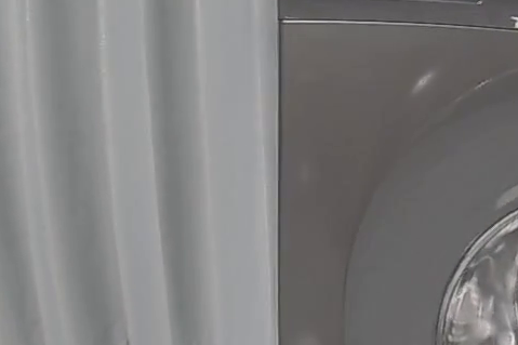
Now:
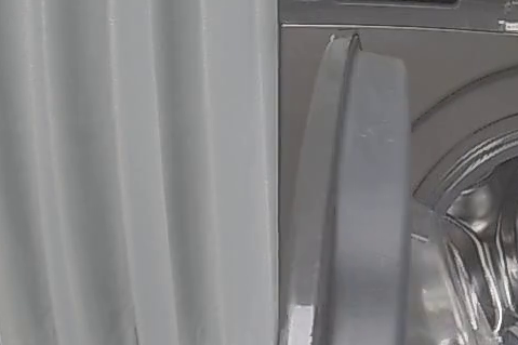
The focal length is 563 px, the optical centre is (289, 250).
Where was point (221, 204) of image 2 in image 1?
[217, 213]
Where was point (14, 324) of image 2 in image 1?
[1, 337]
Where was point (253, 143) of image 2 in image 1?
[252, 148]
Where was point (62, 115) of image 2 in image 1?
[49, 118]
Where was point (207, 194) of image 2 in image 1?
[202, 201]
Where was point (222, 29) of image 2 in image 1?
[218, 27]
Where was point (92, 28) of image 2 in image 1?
[81, 26]
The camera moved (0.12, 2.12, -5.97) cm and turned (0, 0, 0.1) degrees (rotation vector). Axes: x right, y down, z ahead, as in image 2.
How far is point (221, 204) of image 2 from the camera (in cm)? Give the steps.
Same point in image 1: (217, 213)
Lens distortion: small
Without the rotation = (217, 213) rotated by (0, 0, -0.1) degrees = (217, 213)
Parallax in y = 213 - 204 = 9 px, too small to triangulate
Depth by eye ≈ 111.6 cm
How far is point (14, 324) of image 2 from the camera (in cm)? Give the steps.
Same point in image 1: (1, 337)
Lens distortion: too large to triangulate
Depth by eye ≈ 115.2 cm
